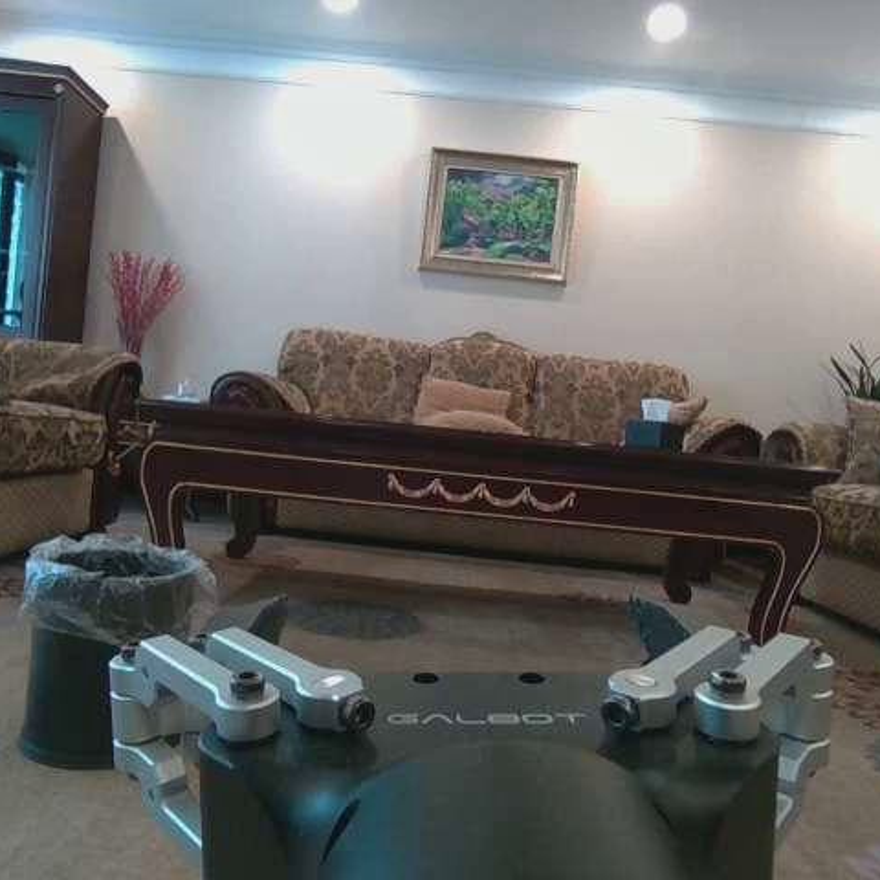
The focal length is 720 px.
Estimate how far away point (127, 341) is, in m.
3.708
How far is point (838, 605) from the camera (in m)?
2.314
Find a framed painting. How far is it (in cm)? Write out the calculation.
Position in the image: (497, 209)
Opposite edges: (428, 208), (570, 223)
Size in the image = √((570 - 428)² + (223 - 208)²) = 143 px
Physical size ≈ 76.7 cm
Depth = focal length · physical size / size in the image = 720 · 76.7 / 143 = 386.2 cm
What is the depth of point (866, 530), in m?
2.099
